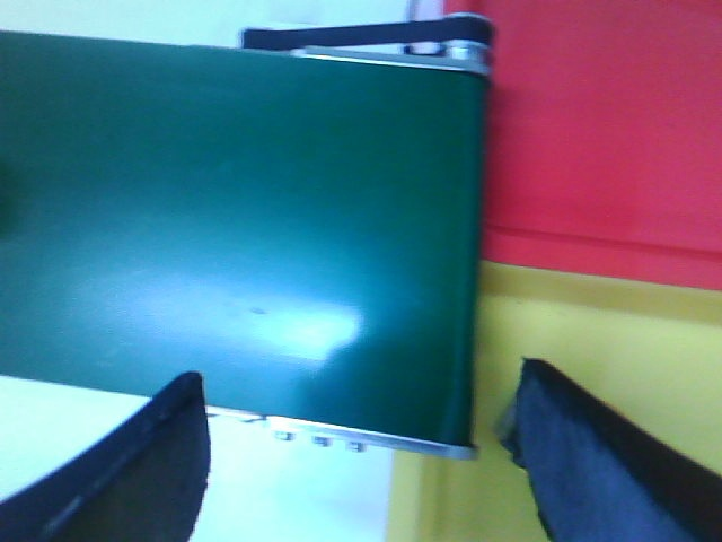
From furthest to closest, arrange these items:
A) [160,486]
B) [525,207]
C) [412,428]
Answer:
[525,207]
[412,428]
[160,486]

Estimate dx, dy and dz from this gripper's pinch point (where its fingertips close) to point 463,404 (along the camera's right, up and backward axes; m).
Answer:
(0.038, -0.024, -0.097)

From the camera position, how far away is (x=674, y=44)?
1.014 ft

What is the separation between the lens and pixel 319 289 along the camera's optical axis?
0.729ft

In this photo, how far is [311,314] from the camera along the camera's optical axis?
0.724 ft

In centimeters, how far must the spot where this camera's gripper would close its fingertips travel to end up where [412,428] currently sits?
10.2

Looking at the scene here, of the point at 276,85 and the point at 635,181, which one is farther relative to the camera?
the point at 635,181

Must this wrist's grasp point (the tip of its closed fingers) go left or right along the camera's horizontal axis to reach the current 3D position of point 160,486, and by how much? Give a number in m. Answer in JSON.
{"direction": "left", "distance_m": 0.034}

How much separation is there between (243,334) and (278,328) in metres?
0.014

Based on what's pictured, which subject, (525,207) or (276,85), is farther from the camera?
(525,207)

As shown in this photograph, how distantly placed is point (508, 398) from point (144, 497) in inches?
8.91

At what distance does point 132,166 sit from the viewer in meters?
0.233

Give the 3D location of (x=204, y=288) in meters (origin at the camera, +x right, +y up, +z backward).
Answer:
(-0.061, -0.012, -0.224)

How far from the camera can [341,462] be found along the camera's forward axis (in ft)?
0.917

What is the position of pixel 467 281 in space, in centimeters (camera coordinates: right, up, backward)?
(4.4, -0.9, -22.1)

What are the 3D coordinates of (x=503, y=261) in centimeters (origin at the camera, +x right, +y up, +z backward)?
(6.8, -0.2, -26.0)

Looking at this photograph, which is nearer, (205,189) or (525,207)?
(205,189)

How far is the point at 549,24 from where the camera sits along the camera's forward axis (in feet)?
1.026

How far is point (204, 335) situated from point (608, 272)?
0.182 m

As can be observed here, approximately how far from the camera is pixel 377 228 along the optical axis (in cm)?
22.5

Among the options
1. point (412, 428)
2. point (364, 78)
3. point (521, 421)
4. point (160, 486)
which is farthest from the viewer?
point (364, 78)

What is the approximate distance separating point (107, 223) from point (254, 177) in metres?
0.062

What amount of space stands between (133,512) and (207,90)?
193 mm

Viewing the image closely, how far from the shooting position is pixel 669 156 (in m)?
0.298

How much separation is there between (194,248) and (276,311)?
4.2cm

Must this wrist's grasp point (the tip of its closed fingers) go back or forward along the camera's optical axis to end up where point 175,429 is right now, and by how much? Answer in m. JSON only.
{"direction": "back", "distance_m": 0.023}

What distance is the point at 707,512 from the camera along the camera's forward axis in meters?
0.063
